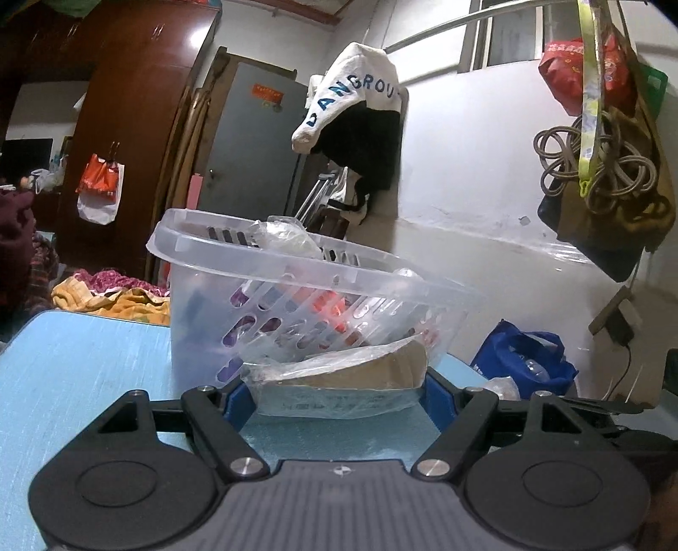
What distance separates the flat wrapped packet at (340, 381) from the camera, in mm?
The camera is separated from the flat wrapped packet at (340, 381) by 131 mm.
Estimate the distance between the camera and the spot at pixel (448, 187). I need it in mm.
The spot at pixel (448, 187) has a depth from the camera of 1051 mm.
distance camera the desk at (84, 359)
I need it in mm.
Along the camera's viewing axis, the desk at (84, 359) is 203 mm out.
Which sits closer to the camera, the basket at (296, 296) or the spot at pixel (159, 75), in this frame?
Comparing how far the basket at (296, 296) and the spot at pixel (159, 75) are from the camera, the nearer is the basket at (296, 296).
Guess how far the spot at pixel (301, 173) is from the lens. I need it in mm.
From the look of it, the spot at pixel (301, 173) is 2653 mm from the camera.
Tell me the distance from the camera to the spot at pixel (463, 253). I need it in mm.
In camera coordinates, the spot at pixel (463, 253) has a depth of 972 mm.
